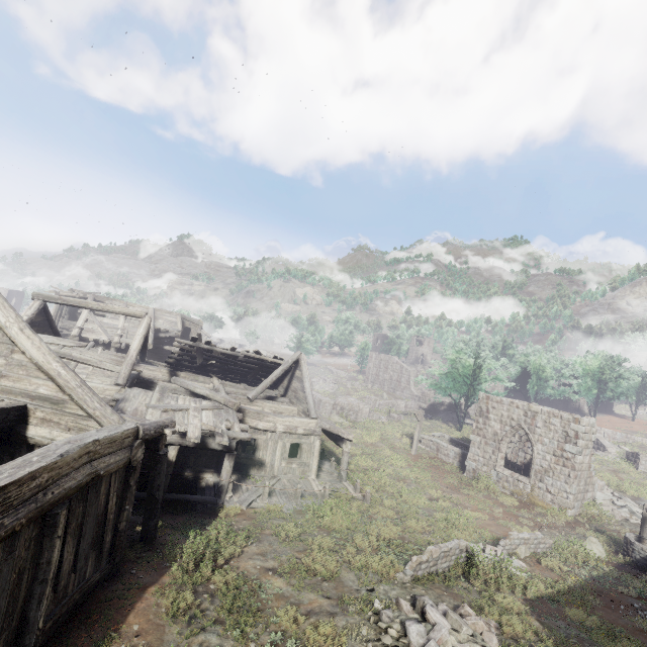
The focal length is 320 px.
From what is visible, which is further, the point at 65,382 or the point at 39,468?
the point at 65,382

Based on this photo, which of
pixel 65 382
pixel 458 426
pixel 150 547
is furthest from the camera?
pixel 458 426

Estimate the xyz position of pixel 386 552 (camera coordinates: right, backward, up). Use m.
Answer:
(1.91, -9.78, -6.92)

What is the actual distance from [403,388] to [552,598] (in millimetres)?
43720

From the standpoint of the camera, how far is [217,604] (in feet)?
23.7

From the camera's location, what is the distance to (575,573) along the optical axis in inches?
431

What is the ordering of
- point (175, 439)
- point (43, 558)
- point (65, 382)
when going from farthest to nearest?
point (175, 439), point (65, 382), point (43, 558)

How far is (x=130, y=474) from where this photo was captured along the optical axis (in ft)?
24.0

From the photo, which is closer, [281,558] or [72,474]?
[72,474]

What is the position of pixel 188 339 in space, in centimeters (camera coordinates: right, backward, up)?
(-1340, -3212, -156)

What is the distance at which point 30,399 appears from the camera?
280 inches

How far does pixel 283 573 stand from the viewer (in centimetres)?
870

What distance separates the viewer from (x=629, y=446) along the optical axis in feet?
110

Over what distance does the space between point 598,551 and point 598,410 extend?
5254cm

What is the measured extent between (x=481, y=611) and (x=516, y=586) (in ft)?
9.44

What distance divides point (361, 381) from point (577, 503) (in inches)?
1894

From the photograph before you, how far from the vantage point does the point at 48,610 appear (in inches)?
213

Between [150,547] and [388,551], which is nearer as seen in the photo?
[150,547]

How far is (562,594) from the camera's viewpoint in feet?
29.6

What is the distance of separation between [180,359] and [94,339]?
8.40 meters

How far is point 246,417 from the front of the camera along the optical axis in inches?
620

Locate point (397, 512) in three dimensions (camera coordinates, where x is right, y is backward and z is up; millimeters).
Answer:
(3472, -15117, -8810)

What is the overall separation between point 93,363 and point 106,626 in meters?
10.7
